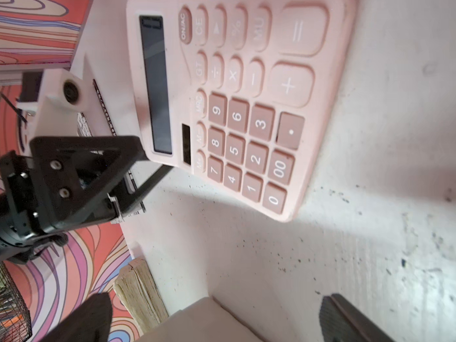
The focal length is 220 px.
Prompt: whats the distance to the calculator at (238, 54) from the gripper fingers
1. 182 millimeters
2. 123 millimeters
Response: 2

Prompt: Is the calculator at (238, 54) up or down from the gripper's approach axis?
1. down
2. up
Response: 2

